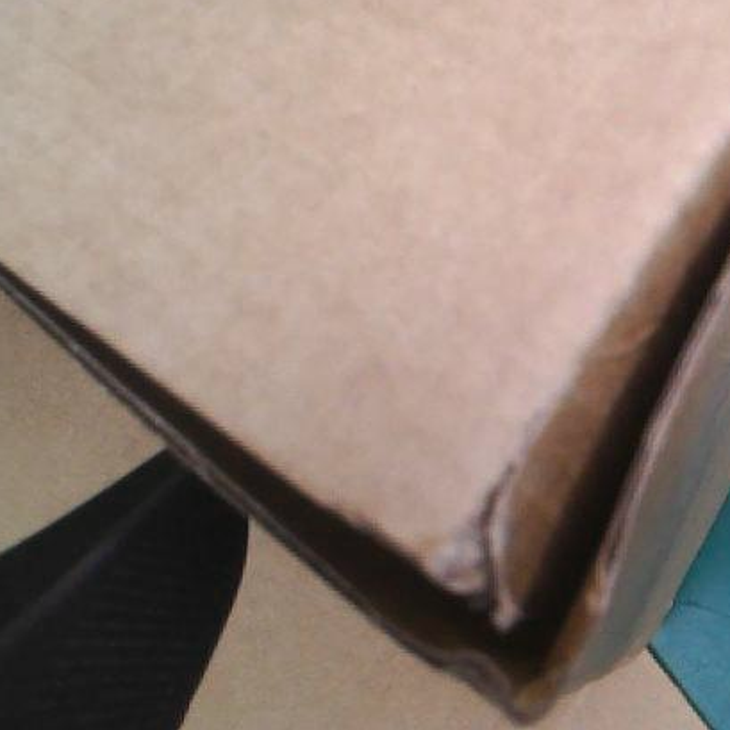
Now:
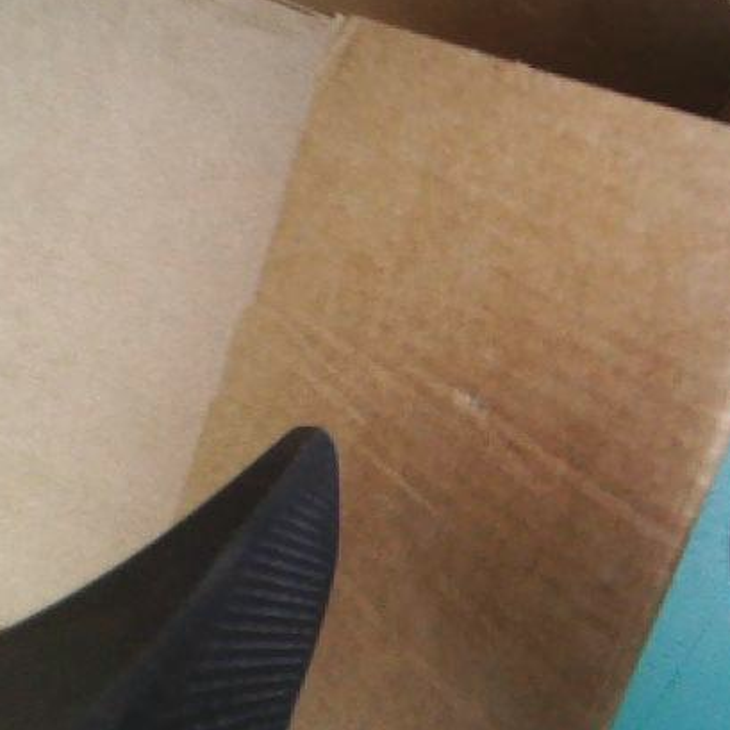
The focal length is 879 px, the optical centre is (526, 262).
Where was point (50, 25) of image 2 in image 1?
out of view
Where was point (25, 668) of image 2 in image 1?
on the gripper
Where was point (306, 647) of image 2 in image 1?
on the gripper
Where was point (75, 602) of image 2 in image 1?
on the gripper
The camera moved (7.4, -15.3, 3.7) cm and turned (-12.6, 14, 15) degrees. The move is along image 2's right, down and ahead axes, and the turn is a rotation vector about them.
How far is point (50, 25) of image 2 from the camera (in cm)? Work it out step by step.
Same point in image 1: out of view, so can't triangulate
Depth ~ 21.9 cm
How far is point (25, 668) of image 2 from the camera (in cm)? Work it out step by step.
Same point in image 1: it moves with the camera, so can't triangulate
Depth ~ 6.6 cm
